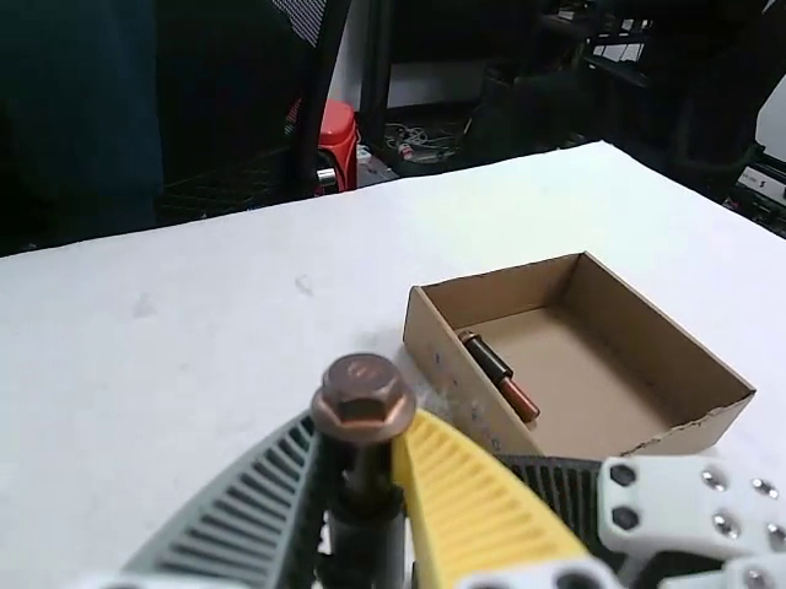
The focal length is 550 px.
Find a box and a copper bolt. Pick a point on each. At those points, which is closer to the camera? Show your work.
Box: pixel (620, 381), depth ~ 41.5 cm
Copper bolt: pixel (364, 405), depth ~ 10.5 cm
Comparison: 10.5 < 41.5
Answer: copper bolt
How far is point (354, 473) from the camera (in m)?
0.11
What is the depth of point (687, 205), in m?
0.67
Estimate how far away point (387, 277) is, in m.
0.48
